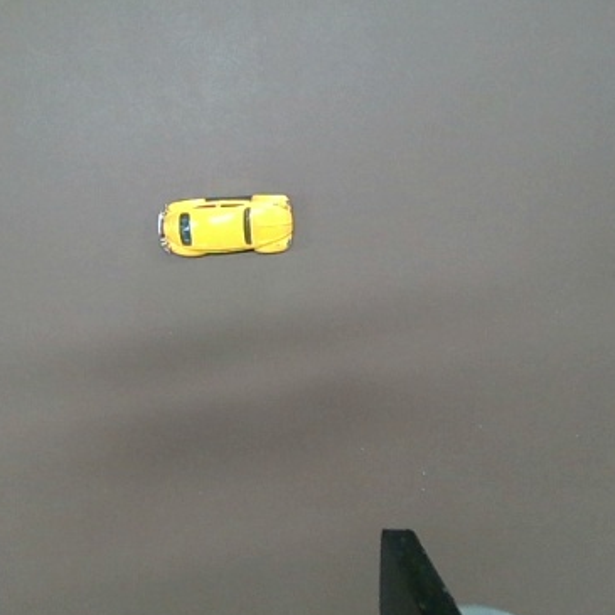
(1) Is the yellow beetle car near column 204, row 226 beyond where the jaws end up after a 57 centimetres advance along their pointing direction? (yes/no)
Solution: no
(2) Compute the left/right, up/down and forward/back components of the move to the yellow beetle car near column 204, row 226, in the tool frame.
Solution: left 1.1 centimetres / up 8.4 centimetres / forward 36.6 centimetres
